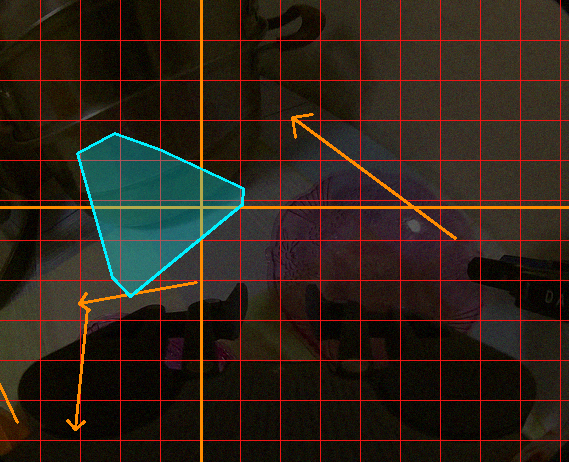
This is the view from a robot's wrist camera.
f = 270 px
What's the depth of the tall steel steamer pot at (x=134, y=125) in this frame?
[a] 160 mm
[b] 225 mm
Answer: a
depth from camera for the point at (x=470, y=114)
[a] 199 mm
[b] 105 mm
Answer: a
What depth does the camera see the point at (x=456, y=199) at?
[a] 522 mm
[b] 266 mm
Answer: b
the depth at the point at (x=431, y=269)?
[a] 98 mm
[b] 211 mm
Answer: b
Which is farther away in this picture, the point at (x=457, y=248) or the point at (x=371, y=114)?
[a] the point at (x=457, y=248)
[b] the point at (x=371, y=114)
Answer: b
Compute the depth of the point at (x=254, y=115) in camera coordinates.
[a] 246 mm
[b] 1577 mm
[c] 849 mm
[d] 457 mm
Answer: a
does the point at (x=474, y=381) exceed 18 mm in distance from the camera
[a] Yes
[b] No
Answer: a
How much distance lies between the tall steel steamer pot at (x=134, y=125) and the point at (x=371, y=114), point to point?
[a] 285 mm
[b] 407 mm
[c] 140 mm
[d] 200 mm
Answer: a
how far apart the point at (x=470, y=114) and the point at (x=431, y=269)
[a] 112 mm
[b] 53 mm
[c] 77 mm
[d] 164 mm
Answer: d
